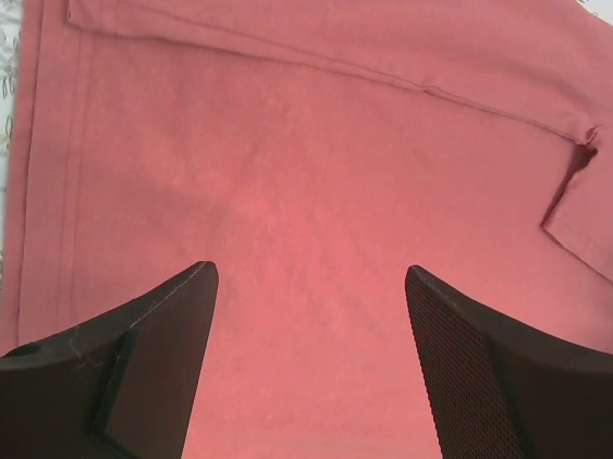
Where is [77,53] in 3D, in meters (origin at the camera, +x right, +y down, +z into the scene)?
(-0.101, -0.078, 0.187)

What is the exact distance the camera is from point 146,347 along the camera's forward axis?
91 millimetres

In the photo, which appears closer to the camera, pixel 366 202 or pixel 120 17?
pixel 120 17

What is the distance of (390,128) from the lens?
26.6 centimetres

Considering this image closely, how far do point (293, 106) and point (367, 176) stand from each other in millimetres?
66

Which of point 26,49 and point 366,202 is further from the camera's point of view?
point 366,202

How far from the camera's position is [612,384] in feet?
0.15

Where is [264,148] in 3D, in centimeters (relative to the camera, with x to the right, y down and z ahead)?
(-2.3, -4.5, 23.4)

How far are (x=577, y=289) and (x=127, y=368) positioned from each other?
1.423 feet

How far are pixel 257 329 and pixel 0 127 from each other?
6.53 inches

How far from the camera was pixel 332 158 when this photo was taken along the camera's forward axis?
0.25 m

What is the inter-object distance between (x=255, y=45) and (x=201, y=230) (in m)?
0.10

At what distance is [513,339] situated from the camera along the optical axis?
3.21 inches

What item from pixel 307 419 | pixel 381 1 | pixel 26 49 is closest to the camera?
pixel 26 49

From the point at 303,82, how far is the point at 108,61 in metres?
0.10

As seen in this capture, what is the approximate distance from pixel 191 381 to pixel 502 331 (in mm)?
86

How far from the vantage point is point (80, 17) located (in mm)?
179

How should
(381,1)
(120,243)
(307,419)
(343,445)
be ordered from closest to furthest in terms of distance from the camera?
(120,243)
(381,1)
(307,419)
(343,445)

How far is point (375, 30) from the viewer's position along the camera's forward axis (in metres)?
0.24

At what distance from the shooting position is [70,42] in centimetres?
18.4

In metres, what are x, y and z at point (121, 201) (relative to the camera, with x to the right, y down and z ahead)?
(-0.091, -0.014, 0.210)

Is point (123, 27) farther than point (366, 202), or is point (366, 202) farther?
point (366, 202)

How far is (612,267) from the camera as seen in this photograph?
0.41 meters
